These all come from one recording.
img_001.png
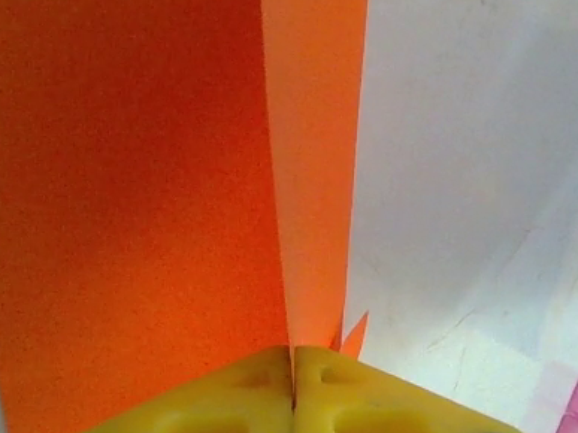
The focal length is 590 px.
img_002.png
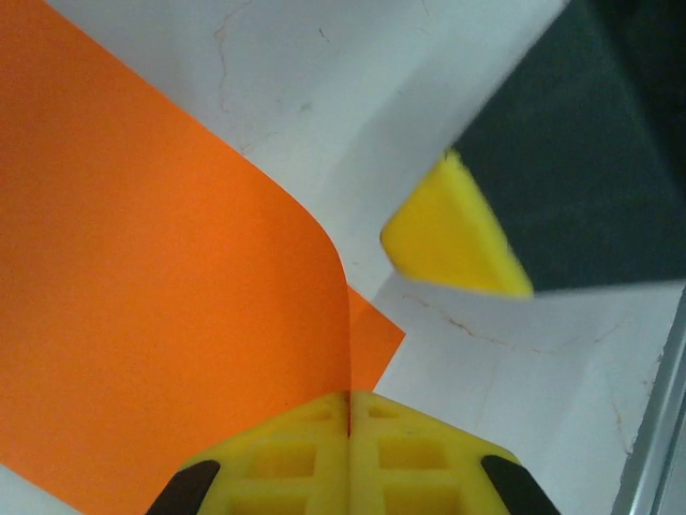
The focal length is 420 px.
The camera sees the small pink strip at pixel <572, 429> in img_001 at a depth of 42.2 cm.
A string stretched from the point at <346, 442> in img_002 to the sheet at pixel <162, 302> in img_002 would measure 8.7 cm.
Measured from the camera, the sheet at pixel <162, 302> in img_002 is 13.2 cm away.
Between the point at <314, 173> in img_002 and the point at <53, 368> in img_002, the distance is 10.5 cm.
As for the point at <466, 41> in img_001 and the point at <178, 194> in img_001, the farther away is the point at <466, 41> in img_001.
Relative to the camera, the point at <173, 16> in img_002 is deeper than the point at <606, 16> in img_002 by 7.4 cm.
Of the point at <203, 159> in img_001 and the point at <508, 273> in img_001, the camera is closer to the point at <203, 159> in img_001.
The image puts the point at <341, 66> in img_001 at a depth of 14.6 cm.
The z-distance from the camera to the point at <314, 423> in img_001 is 7.0 cm.
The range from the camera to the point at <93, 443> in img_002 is 11.9 cm.
